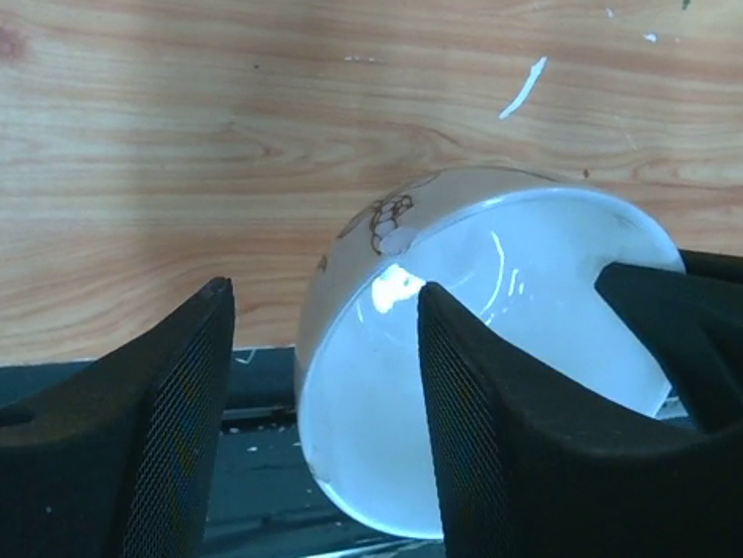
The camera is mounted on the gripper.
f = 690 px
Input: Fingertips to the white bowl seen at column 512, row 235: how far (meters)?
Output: 0.092 m
